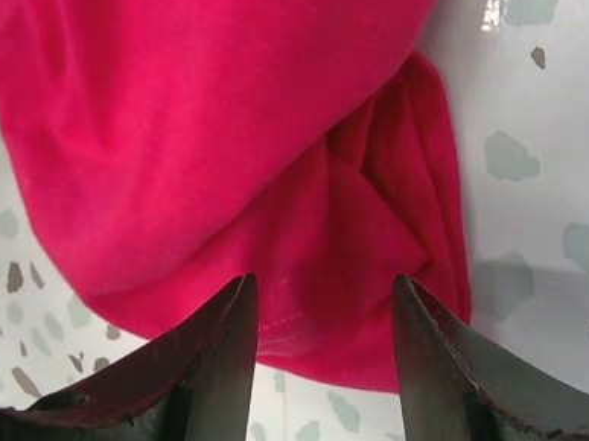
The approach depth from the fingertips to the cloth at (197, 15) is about 33 mm.
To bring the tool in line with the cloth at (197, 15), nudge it left.
